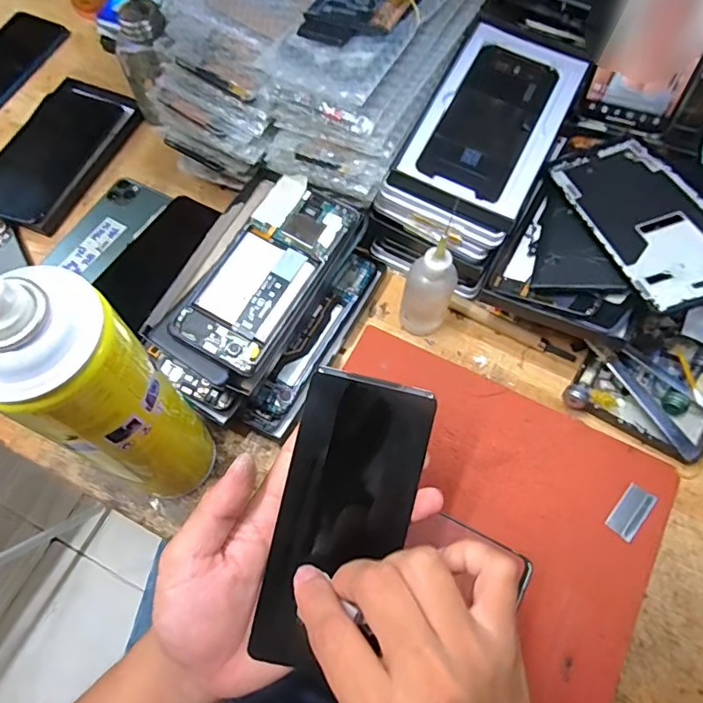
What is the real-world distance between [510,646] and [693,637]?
19.6 centimetres

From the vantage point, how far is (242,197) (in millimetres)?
406

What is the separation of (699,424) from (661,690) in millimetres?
181

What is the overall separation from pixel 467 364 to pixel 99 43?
52.8 cm

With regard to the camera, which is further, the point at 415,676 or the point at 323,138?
the point at 323,138

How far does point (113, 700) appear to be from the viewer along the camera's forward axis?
0.26 metres

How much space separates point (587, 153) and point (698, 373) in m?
0.19

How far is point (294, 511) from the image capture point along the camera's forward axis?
0.880 feet

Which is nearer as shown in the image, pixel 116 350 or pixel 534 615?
pixel 116 350

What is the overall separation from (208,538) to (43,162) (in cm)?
42.4

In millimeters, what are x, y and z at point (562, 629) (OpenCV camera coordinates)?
(136, 180, 323)

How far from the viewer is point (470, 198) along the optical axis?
379mm

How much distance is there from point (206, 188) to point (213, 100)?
0.369 feet

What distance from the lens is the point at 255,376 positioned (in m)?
0.35

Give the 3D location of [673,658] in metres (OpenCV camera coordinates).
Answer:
(0.206, 0.198, 0.323)

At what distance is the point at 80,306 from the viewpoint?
200 mm

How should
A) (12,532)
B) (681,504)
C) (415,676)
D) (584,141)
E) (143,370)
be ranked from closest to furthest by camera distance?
(415,676)
(143,370)
(681,504)
(584,141)
(12,532)

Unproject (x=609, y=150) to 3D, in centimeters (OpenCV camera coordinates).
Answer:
(19.7, -15.3, 40.8)

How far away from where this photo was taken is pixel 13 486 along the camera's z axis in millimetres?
1016

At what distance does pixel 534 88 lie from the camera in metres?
0.41

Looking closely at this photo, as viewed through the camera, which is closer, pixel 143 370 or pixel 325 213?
pixel 143 370

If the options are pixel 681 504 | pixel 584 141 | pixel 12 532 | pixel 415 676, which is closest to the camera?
pixel 415 676

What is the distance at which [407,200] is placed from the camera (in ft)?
1.28
